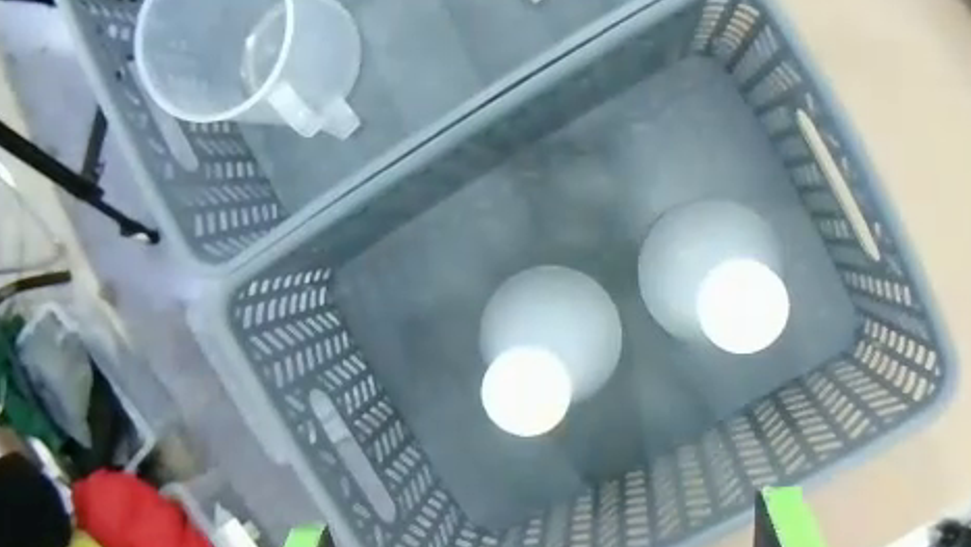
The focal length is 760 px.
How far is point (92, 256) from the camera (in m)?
1.543
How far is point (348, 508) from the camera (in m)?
0.379
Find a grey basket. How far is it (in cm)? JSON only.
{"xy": [342, 335], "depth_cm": 46.9}
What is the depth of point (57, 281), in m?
1.538
